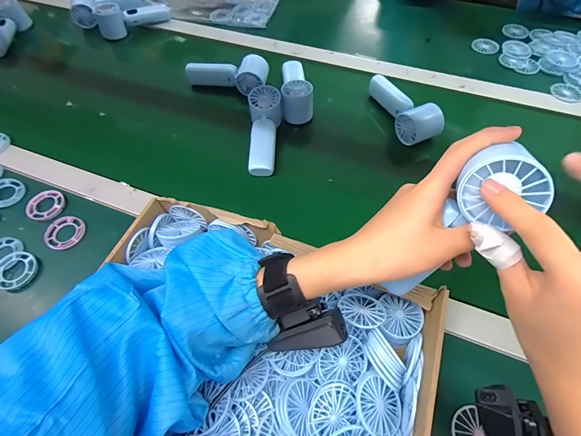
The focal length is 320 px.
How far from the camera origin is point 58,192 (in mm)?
480

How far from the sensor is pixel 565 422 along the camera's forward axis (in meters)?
0.207

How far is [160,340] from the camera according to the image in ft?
0.826

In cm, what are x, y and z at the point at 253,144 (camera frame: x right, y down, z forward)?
(-5.9, -11.7, 51.5)

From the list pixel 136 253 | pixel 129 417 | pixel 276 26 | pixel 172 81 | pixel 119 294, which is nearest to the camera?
pixel 129 417

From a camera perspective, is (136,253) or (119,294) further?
(136,253)

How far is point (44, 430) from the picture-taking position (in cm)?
18.1

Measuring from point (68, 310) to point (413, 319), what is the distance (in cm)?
32.0

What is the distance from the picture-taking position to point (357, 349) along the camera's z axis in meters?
0.327

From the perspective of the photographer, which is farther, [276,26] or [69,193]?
[276,26]

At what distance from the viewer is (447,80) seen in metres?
0.605

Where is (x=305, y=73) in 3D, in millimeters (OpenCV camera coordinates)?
(28, -277, 618)

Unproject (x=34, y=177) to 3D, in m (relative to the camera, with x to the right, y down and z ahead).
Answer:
(-0.382, -0.060, 0.481)

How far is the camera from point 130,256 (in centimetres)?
36.9

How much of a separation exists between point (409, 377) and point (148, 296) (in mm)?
255

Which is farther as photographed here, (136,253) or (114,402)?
(136,253)

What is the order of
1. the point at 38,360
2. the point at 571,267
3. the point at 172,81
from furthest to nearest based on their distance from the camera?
the point at 172,81
the point at 38,360
the point at 571,267

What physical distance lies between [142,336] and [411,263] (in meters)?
0.212

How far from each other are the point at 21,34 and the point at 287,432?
89.5 centimetres

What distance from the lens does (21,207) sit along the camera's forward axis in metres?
0.470

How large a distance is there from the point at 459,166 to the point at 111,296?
0.931 feet

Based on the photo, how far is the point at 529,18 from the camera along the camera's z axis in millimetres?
760

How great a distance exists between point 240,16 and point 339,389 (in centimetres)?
77.6
